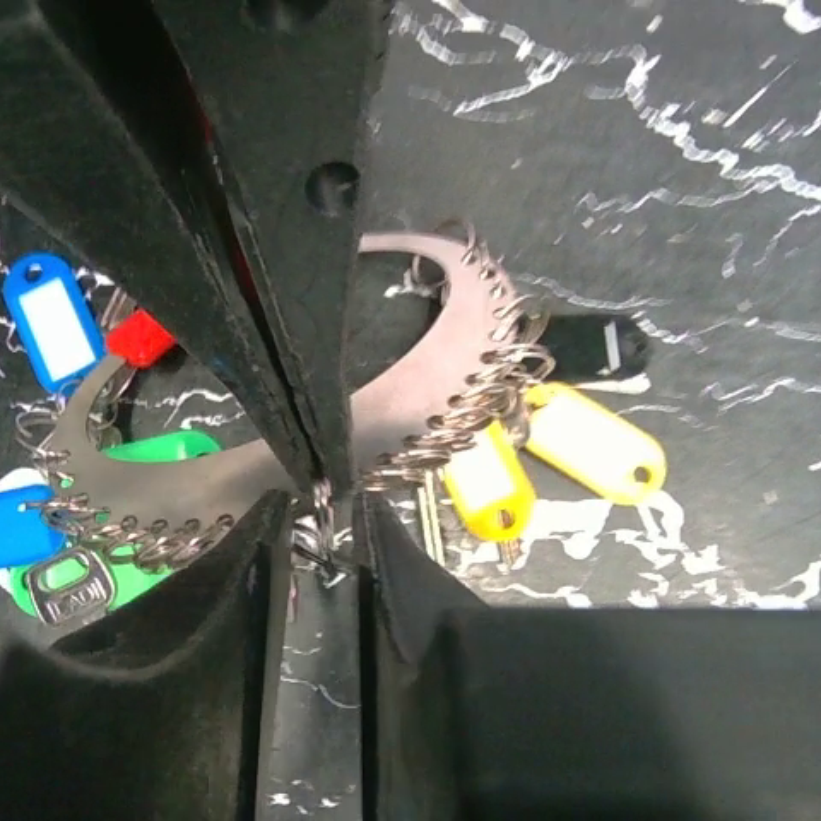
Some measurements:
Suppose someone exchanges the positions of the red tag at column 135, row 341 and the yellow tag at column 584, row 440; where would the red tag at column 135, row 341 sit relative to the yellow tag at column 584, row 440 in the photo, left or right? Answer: right
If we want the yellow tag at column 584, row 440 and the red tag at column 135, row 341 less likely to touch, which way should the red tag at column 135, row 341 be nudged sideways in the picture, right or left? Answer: left
